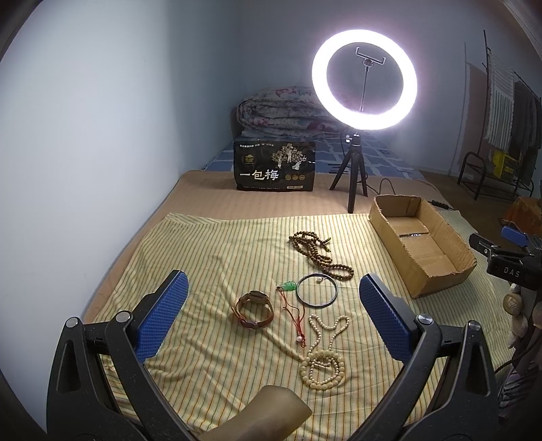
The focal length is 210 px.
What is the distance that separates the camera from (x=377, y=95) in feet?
1.296

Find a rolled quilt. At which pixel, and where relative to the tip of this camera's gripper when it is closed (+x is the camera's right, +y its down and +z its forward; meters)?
[281, 112], offset (0.060, -0.654, 1.029)

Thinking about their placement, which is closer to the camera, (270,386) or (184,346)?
(270,386)

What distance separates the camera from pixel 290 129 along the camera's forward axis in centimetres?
121.6

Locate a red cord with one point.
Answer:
(288, 286)

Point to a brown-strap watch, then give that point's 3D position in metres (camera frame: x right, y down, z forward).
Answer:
[254,308], at (-0.027, 0.148, 0.307)

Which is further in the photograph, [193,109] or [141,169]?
[193,109]

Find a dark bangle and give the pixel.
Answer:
(317,291)

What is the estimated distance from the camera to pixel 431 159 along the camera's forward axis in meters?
1.648

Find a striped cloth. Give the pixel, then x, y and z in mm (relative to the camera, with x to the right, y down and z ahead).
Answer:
[216, 257], at (-107, 84, 393)

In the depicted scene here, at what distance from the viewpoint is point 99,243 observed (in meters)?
0.337

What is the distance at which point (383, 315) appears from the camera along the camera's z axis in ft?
0.245

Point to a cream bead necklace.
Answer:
[323,356]

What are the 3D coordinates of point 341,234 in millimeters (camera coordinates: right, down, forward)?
(156, 44, 450)

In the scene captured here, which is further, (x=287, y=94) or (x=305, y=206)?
(x=287, y=94)

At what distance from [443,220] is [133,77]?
2.787ft

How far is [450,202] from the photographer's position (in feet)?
3.993

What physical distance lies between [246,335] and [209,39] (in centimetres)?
114.4

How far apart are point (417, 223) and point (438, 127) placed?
1849 mm

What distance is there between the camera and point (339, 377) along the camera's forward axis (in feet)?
0.658

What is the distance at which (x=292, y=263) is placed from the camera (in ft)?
1.263

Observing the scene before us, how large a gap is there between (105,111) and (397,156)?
1.315m

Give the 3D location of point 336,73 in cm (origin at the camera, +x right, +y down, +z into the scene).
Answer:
(15.8, -34.1, 40.6)
